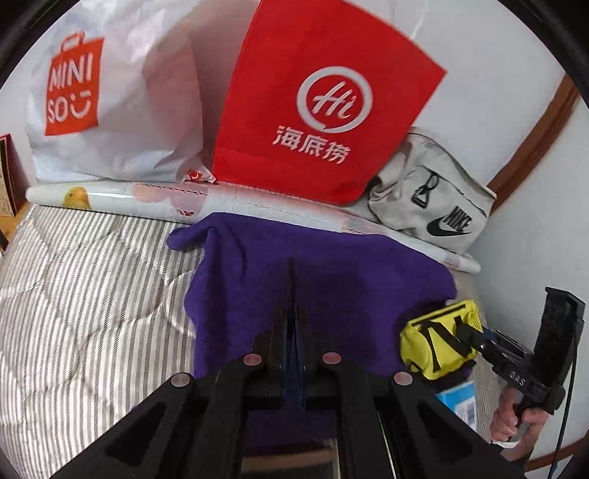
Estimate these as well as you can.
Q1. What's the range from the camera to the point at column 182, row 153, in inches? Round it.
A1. I'd say 9 in.

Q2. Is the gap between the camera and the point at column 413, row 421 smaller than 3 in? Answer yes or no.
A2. Yes

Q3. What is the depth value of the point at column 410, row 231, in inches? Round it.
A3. 14 in from the camera.

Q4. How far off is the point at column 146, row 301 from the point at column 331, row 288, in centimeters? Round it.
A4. I'd say 20 cm.

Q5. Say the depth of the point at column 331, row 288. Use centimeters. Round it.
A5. 26 cm.

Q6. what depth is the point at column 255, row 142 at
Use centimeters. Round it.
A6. 26 cm from the camera.

